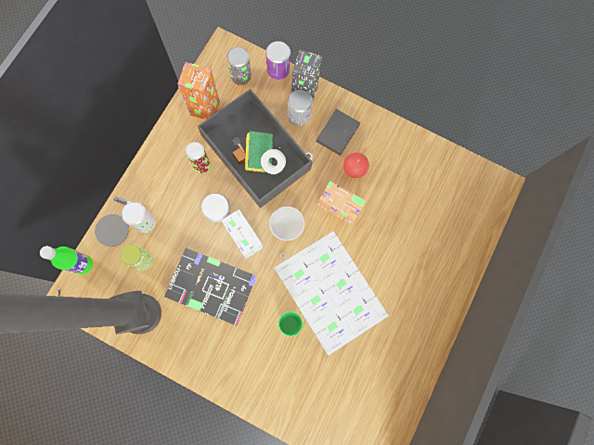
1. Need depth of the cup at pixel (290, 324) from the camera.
142 centimeters.
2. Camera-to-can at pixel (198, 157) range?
138 centimeters.
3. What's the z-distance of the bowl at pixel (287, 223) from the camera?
148 centimeters.
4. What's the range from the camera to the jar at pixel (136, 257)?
132 centimeters.
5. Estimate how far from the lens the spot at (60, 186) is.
179 centimeters.
